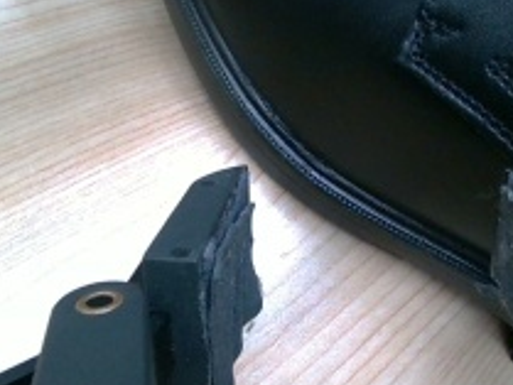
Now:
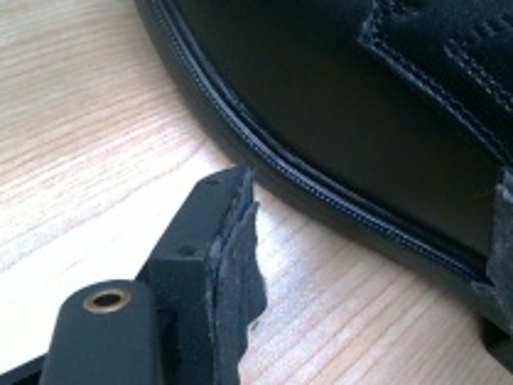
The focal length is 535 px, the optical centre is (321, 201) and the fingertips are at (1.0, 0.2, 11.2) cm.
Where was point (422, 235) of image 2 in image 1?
[448, 244]
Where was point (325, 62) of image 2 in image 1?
[363, 78]
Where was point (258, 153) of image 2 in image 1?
[291, 163]
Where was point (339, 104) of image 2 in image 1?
[376, 118]
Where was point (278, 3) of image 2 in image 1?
[319, 20]
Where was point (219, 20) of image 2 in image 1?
[258, 34]
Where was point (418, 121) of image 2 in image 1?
[455, 136]
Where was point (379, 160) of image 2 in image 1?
[413, 173]
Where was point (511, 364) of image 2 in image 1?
out of view
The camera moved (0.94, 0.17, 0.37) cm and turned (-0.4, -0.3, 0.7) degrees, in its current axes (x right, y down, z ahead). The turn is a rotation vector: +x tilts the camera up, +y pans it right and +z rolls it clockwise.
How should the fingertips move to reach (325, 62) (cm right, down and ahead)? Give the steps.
Same point in image 1: (363, 78)
Lens distortion: small
Corrected for the turn = (363, 78) rotated by (0.4, 0.3, -0.7) degrees = (364, 73)
Parallax in x = 364 − 325 = 39 px
Pixels from centre = 364 − 321 = 43 px
Depth = (focal length × move right − pixels from centre × move ahead) ÷ parallax = (535 × 0.94 − 43 × 0.37) ÷ 39 = (502.9 − 15.91) ÷ 39 = 486.99 ÷ 39 = 12.5 cm
Right of the camera = (x − centre x) × depth ÷ focal length = (325 − 321) × 12.5 ÷ 535 = 0.1 cm
Down from the camera = (y − centre y) × depth ÷ focal length = (62 − 201) × 12.5 ÷ 535 = -3.2 cm
From the fingertips = (right, down, depth) − fingertips = (0.1, -3.2, 12.5) − (1.0, 0.2, 11.2) = (-0.9, -3.4, 1.3) cm
Between the fingers? no
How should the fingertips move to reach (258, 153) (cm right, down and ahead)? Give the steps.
Same point in image 1: (291, 163)
Lens distortion: small
Corrected for the turn = (291, 163) rotated by (0.4, 0.3, -0.7) degrees = (293, 160)
Parallax in x = 293 − 258 = 35 px
Pixels from centre = 293 − 321 = -28 px
Depth = (focal length × move right − pixels from centre × move ahead) ÷ parallax = (535 × 0.94 − (-28) × 0.37) ÷ 35 = (502.9 − (-10.36)) ÷ 35 = 513.26 ÷ 35 = 14.7 cm
Right of the camera = (x − centre x) × depth ÷ focal length = (258 − 321) × 14.7 ÷ 535 = -1.7 cm
Down from the camera = (y − centre y) × depth ÷ focal length = (153 − 201) × 14.7 ÷ 535 = -1.3 cm
From the fingertips = (right, down, depth) − fingertips = (-1.7, -1.3, 14.7) − (1.0, 0.2, 11.2) = (-2.7, -1.5, 3.5) cm
Between the fingers? no
